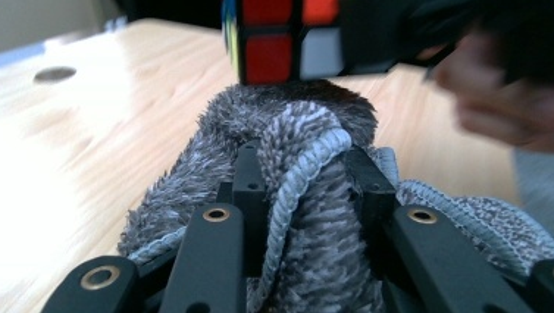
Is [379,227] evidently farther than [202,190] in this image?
No

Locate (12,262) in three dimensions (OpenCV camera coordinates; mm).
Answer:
(-159, 64, 185)

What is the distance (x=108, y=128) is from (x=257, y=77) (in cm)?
25.4

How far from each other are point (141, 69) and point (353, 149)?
0.398 m

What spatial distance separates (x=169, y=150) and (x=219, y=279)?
24.2cm

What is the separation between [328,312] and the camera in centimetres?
7.6

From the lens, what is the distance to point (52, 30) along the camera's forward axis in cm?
144.9

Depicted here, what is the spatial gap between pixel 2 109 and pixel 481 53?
421mm

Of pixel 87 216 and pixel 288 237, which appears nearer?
pixel 288 237

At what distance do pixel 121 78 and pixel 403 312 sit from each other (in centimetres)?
42.0

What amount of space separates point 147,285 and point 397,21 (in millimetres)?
95

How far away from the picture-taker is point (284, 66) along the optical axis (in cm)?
10.6

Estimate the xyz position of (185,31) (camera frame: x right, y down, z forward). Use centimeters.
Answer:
(-16.0, -21.9, 55.6)

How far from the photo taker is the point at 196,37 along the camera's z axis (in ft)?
1.751

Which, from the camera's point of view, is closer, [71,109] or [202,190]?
[202,190]

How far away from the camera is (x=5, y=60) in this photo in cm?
131.1

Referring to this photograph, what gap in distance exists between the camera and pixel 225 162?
0.121 meters

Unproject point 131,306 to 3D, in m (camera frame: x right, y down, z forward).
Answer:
(-0.027, 0.028, 0.058)

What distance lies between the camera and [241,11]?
0.307ft

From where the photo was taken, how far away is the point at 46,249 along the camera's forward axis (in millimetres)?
193

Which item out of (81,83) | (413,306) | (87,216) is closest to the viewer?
(413,306)

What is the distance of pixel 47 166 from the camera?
256 mm

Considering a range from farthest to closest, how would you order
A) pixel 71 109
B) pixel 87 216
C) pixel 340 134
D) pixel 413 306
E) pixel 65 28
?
pixel 65 28 → pixel 71 109 → pixel 87 216 → pixel 340 134 → pixel 413 306
